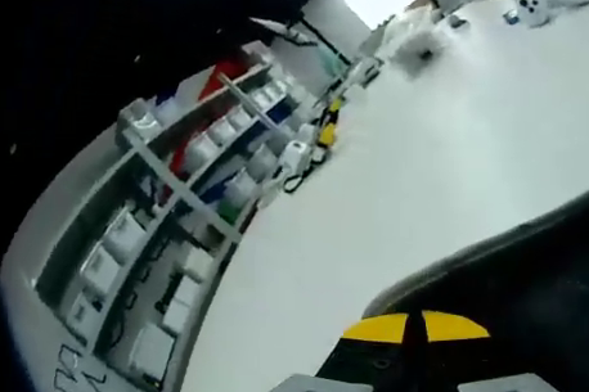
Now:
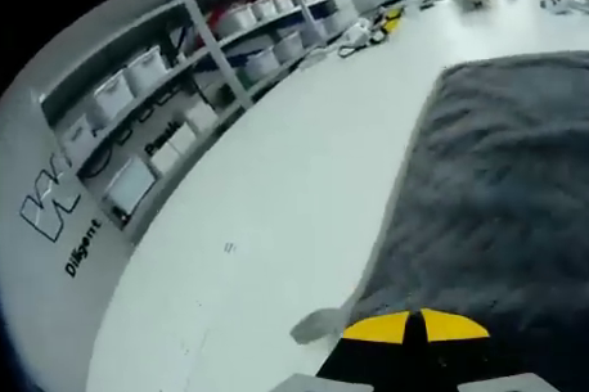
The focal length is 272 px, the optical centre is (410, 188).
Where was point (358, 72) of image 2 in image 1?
[297, 246]
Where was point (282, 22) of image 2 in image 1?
[246, 137]
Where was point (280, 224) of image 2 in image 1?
out of view
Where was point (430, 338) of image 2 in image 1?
on the gripper
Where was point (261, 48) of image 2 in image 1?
[235, 170]
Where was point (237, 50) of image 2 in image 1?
[212, 181]
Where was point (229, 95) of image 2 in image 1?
[218, 233]
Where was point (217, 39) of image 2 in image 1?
[185, 179]
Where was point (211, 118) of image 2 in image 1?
[209, 262]
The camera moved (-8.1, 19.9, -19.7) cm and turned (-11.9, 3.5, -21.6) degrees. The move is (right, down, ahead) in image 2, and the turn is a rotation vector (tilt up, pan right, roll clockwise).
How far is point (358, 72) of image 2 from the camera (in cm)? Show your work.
Same point in image 1: (297, 246)
Lens distortion: too large to triangulate
Depth by eye ≈ 56.7 cm
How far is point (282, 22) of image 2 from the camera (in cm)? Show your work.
Same point in image 1: (246, 137)
Lens distortion: too large to triangulate
Depth by eye ≈ 279.3 cm
